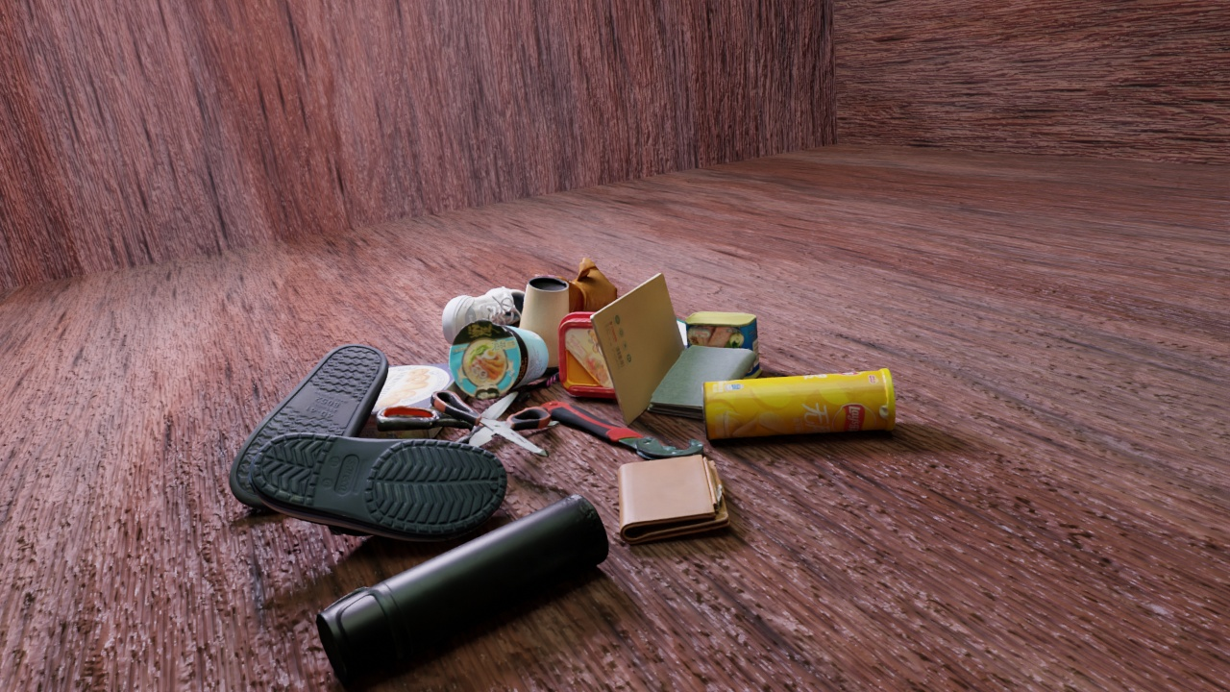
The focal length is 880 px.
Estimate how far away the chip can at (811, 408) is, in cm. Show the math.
Opposite edges: (703, 409), (895, 398)
Physical size across the view ~ 22.1 cm
Size in pixels = sqrt((895 - 703)**2 + (409 - 398)**2) = 192 px
Distance = focal length * physical size / size in pixels = 880 * 22.1 / 192 = 101.3 cm
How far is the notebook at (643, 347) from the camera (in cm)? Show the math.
Opposite edges: (660, 273), (626, 423)
Physical size across the view ~ 20.4 cm
Size in pixels = sqrt((660 - 626)**2 + (423 - 273)**2) = 154 px
Distance = focal length * physical size / size in pixels = 880 * 20.4 / 154 = 116.6 cm
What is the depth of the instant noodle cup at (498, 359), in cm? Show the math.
Opposite edges: (448, 359), (548, 359)
Physical size across the view ~ 14.1 cm
Size in pixels = 548 - 448 = 100 px
Distance = focal length * physical size / size in pixels = 880 * 14.1 / 100 = 124.1 cm
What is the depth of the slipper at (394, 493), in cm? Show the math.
Opposite edges: (249, 480), (505, 495)
Physical size across the view ~ 26.2 cm
Size in pixels = sqrt((505 - 249)**2 + (495 - 480)**2) = 256 px
Distance = focal length * physical size / size in pixels = 880 * 26.2 / 256 = 90.1 cm
